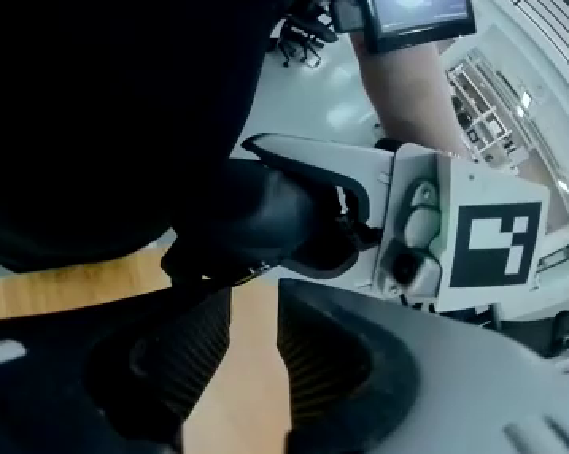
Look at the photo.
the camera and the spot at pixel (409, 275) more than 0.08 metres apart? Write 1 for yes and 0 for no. 1
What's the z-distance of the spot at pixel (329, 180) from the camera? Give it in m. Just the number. 0.139
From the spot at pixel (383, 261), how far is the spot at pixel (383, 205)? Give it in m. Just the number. 0.034
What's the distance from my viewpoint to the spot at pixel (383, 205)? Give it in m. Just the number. 0.140
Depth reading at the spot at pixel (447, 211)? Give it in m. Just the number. 0.116
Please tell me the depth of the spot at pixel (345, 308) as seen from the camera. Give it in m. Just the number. 0.086
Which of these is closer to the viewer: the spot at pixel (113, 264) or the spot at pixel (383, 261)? spot at pixel (383, 261)
